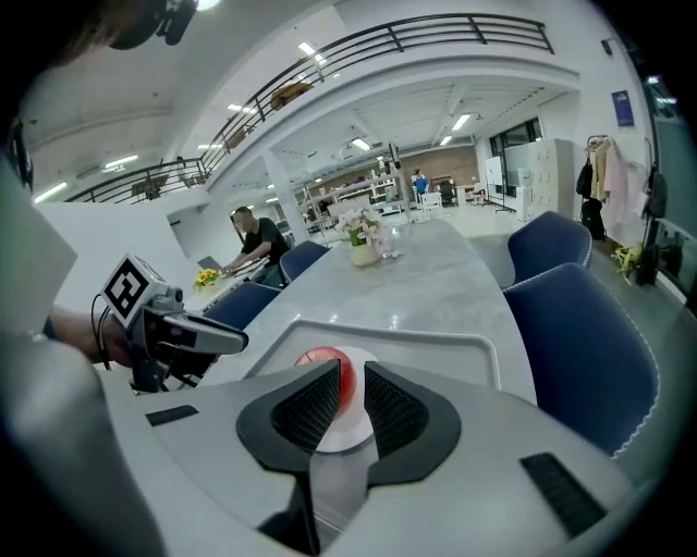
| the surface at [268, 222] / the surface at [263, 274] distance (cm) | 55.0 |
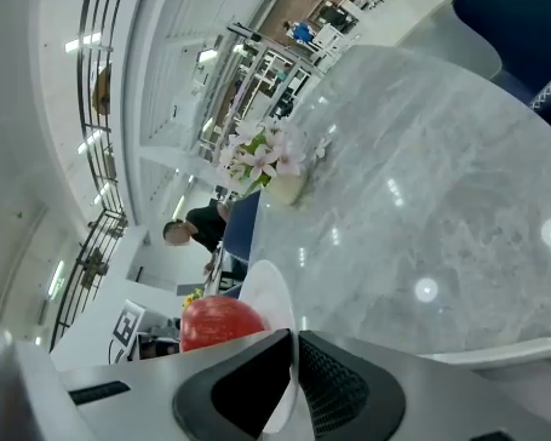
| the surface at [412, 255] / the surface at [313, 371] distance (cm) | 13.5 |
